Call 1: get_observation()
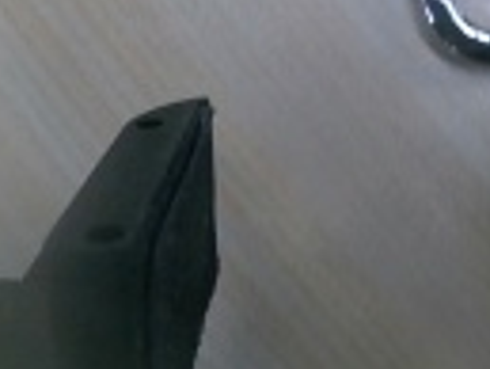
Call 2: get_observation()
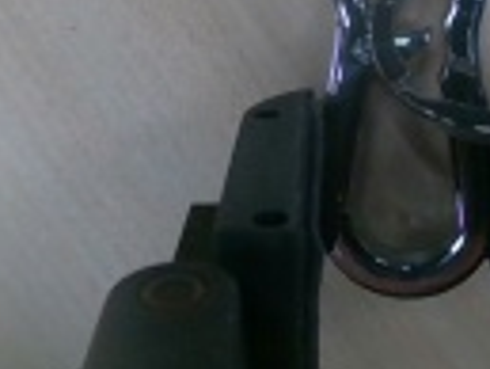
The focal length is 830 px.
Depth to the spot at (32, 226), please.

12.2 centimetres

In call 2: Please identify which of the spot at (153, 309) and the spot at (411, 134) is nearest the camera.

The spot at (153, 309)

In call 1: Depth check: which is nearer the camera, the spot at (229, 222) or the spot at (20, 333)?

The spot at (20, 333)

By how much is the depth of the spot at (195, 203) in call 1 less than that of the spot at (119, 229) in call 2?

3.1 centimetres

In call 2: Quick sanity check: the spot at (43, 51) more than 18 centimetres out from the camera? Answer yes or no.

No

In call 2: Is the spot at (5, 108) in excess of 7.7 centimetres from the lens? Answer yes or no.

Yes

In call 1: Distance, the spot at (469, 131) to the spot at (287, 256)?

3.3 centimetres

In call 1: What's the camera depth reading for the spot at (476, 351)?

12.3 centimetres

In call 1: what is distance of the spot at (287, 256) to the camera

12.6 centimetres

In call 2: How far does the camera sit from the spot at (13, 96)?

11.5 centimetres

